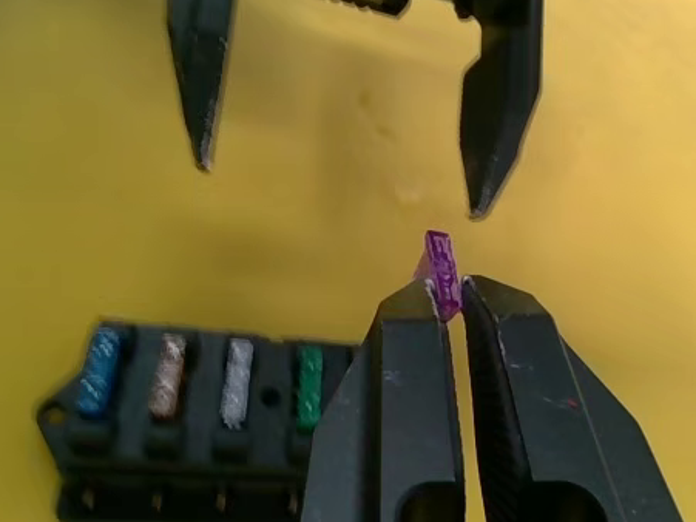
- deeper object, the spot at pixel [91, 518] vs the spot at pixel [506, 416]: The spot at pixel [91, 518].
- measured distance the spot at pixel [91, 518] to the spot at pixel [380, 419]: 11 cm.
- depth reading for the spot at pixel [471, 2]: 19 cm.
